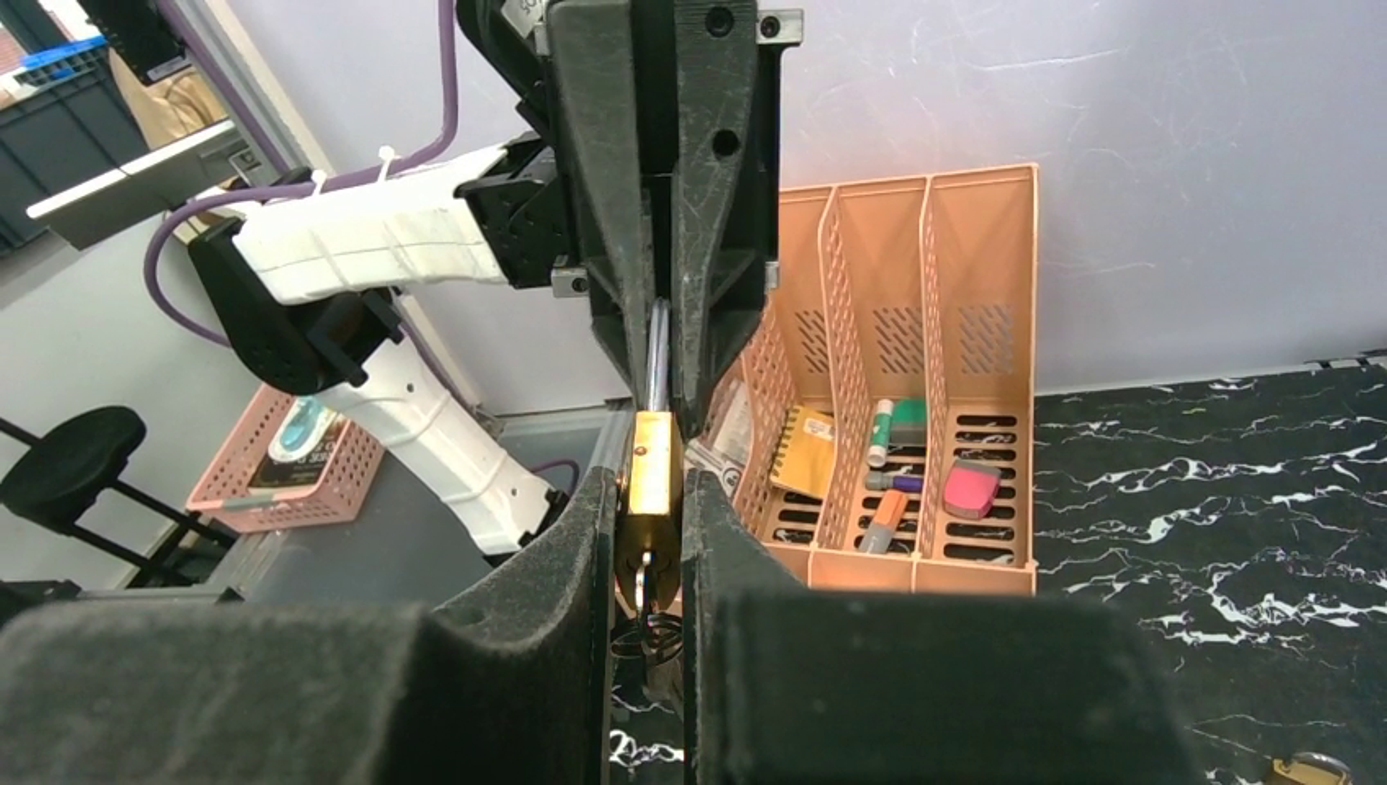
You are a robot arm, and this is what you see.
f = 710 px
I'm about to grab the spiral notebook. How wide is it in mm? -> 56 millimeters
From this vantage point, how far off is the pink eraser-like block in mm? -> 651 millimeters
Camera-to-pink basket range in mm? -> 877 millimeters
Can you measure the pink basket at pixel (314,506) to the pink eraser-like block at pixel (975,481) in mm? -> 767 millimeters
